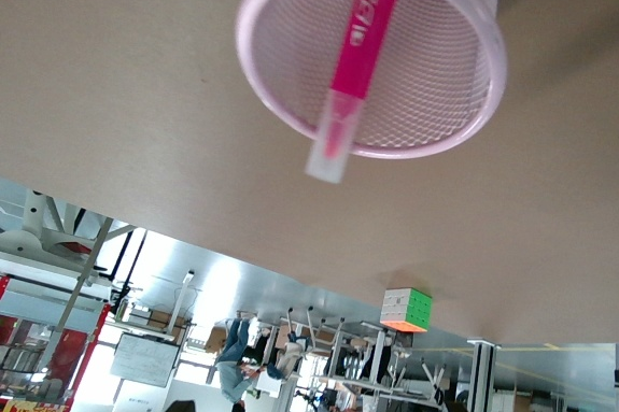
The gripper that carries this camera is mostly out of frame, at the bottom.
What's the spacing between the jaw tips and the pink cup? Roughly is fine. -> 14 cm in a straight line.
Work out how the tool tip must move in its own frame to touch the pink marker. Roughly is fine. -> Estimate: 1 cm right, 14 cm up and 0 cm forward.
